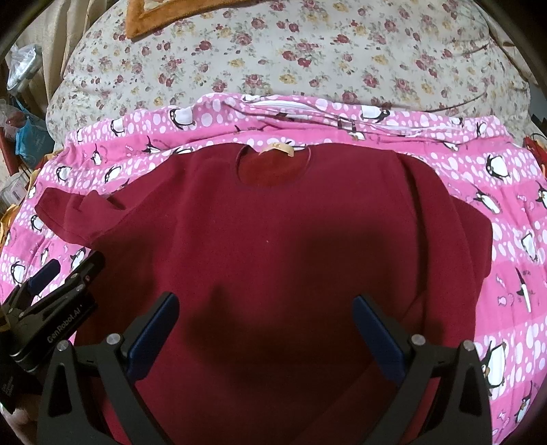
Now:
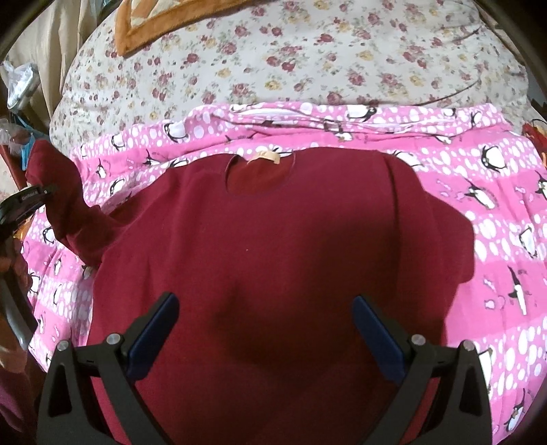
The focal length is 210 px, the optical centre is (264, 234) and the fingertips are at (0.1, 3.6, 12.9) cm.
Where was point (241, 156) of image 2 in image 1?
[251, 147]
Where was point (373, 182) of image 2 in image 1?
[390, 180]
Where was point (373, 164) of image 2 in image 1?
[390, 162]
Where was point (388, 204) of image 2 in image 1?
[407, 202]
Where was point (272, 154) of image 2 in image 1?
[285, 146]
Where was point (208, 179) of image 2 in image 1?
[218, 168]
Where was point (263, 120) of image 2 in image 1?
[276, 112]
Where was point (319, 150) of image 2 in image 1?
[335, 146]
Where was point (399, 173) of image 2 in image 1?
[417, 172]
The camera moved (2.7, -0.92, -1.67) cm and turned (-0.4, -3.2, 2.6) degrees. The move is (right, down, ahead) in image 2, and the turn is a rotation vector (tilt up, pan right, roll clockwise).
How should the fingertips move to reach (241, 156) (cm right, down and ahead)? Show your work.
Match in image 1: (251, 147)
Lens distortion: small
Without the rotation = (251, 147) rotated by (0.4, 3.2, -2.6) degrees = (259, 146)
Shift in x = 259 − 241 = 18 px
Pixels from centre = 259 − 264 = -5 px
Depth = (focal length × move right − pixels from centre × move ahead) ÷ shift = (210 × 2.7 − (-5) × (-1.67)) ÷ 18 = (567 − 8.35) ÷ 18 = 558.65 ÷ 18 = 31.0 cm
Right of the camera ≈ -3.5 cm
Down from the camera ≈ -12.1 cm
Offset = (right, down, depth) − fingertips = (-3.5, -12.1, 31.0) − (0.1, 3.6, 12.9) = (-3.6, -15.7, 18.1) cm
Would the fingertips close on that exact spot? no
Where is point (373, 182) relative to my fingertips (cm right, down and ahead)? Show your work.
Match in image 1: (390, 180)
Lens distortion: too large to triangulate
Depth ≈ 19.6 cm
Right of the camera ≈ 11.6 cm
Down from the camera ≈ -5.5 cm
Offset = (right, down, depth) − fingertips = (11.6, -5.5, 19.6) − (0.1, 3.6, 12.9) = (11.5, -9.1, 6.7) cm
Would the fingertips close on that exact spot? no
